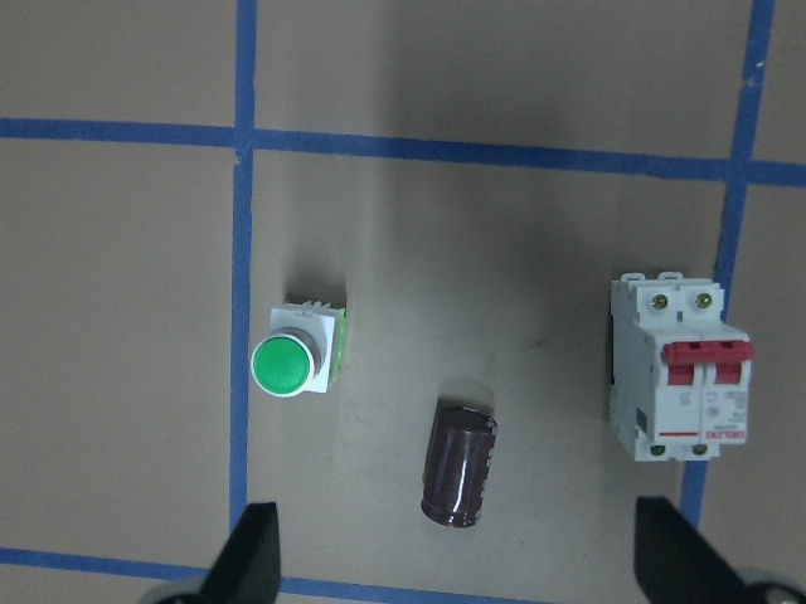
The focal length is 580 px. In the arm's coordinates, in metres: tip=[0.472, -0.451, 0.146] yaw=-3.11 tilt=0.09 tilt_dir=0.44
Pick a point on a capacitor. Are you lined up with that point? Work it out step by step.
Capacitor: pixel (462, 433)
Where the gripper would land: (453, 378)
Offset right in the image: about 0.004 m
Offset up in the image: about -0.019 m
Image right, in the arm's axes = (cos(yaw), sin(yaw)) = (cos(-3.11), sin(-3.11)) = (-1.000, -0.032)
Image up, in the arm's axes = (-sin(yaw), cos(yaw)) = (0.032, -1.000)
Move = offset right * image right + offset up * image up = 0.004 * (-1.000, -0.032) + (-0.019) * (0.032, -1.000) = (-0.005, 0.019) m
New position = tip + move = (0.472, -0.451) + (-0.005, 0.019) = (0.467, -0.432) m
Length of the move = sqrt((-0.005)^2 + 0.019^2) = 0.01965 m
Lined up (within 0.02 m)? 0.01965 < 0.02, so yes
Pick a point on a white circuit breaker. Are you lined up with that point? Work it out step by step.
White circuit breaker: pixel (681, 364)
Where the gripper would land: (453, 378)
Offset right in the image: about 0.086 m
Offset up in the image: about 0.025 m
Image right, in the arm's axes = (cos(yaw), sin(yaw)) = (cos(-3.11), sin(-3.11)) = (-1.000, -0.032)
Image up, in the arm's axes = (-sin(yaw), cos(yaw)) = (0.032, -1.000)
Move = offset right * image right + offset up * image up = 0.086 * (-1.000, -0.032) + 0.025 * (0.032, -1.000) = (-0.085, -0.028) m
New position = tip + move = (0.472, -0.451) + (-0.085, -0.028) = (0.387, -0.479) m
Length of the move = sqrt((-0.085)^2 + (-0.028)^2) = 0.089 m
Lined up (within 0.02 m)? 0.089 >= 0.02, so no
